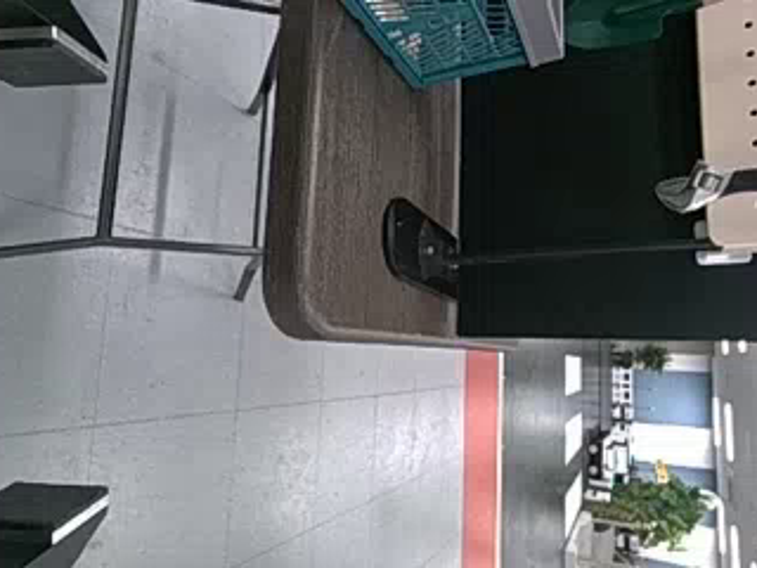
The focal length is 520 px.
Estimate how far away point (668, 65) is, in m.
0.529
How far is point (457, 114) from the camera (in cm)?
63.1
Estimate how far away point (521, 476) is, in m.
3.121
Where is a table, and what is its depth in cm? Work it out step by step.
Pixel: (363, 178)
Opposite edges: (357, 340), (363, 35)
Apparent size = √((363 − 357)² + (340 − 35)²) = 305 px
Real size ≈ 25.3 cm
Distance = focal length × real size / apparent size = 520 × 25.3 / 305 = 43.1 cm
